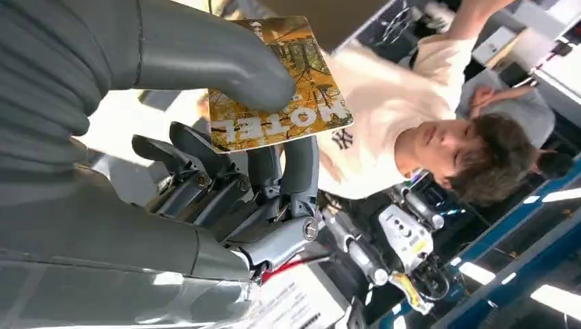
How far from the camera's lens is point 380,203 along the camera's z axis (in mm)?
1973

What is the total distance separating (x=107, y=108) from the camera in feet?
1.630

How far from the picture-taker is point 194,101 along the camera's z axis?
1.950ft

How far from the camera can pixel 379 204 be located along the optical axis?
1972 millimetres

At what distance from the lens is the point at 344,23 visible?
0.266 m

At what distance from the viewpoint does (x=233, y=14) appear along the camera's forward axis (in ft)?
1.473

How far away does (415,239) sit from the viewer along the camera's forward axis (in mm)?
1831

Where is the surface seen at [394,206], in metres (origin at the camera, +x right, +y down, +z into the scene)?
(0.670, 0.258, 1.912)

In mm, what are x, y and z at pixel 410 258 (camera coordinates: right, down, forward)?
(735, 562, 1816)

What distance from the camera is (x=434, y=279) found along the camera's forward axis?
188.2 centimetres

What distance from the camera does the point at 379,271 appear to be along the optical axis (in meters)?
1.796

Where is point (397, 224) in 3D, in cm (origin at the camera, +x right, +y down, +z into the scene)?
(66.9, 36.3, 185.9)
